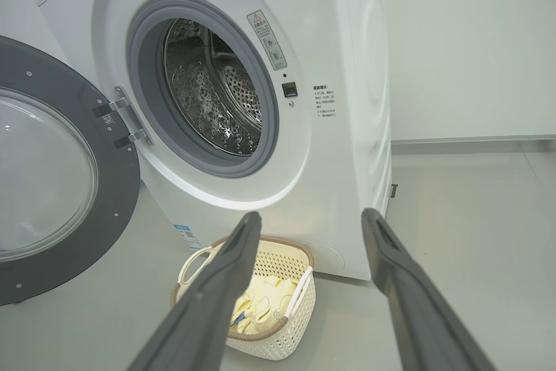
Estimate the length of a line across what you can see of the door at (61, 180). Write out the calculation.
Actual size ≈ 42.0 cm
Endpoints: (61, 61), (61, 284)
Apparent size = 284 - 61 = 223 px
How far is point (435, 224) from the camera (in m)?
0.731
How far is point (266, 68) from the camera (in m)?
0.393
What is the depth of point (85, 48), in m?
0.471
